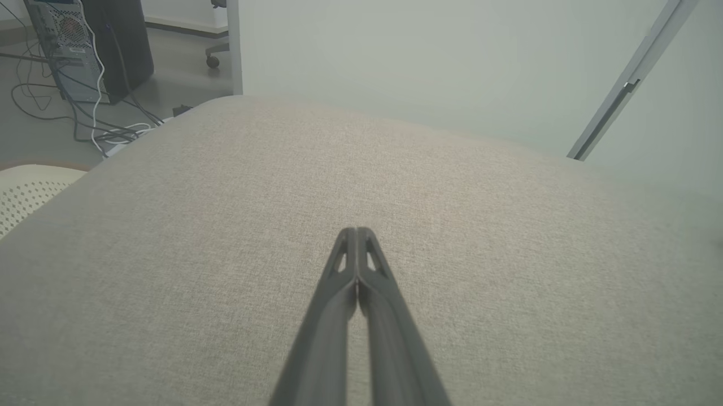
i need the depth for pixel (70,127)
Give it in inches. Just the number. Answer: 41.0
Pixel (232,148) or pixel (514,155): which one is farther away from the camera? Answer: pixel (514,155)
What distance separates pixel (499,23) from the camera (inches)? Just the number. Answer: 23.7
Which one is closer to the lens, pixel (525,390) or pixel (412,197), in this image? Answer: pixel (525,390)
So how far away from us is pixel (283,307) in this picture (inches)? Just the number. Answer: 7.3
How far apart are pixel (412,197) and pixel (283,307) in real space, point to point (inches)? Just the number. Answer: 6.4
